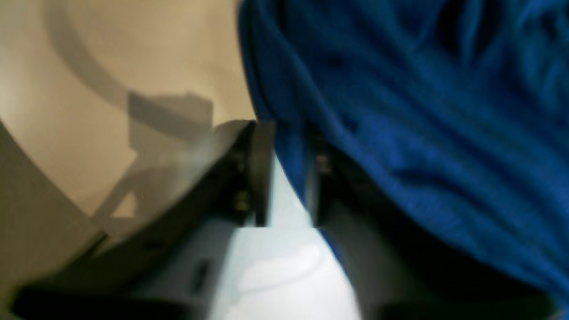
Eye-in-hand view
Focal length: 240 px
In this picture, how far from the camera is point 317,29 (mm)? That's 112 millimeters.
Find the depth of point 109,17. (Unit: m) About 0.115 meters from the camera.
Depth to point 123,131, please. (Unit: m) Somewhere near 0.127 meters.
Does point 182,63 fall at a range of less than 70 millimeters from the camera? nope
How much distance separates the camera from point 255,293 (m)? 0.152 meters from the camera.
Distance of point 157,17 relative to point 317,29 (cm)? Close to 7.7 centimeters.
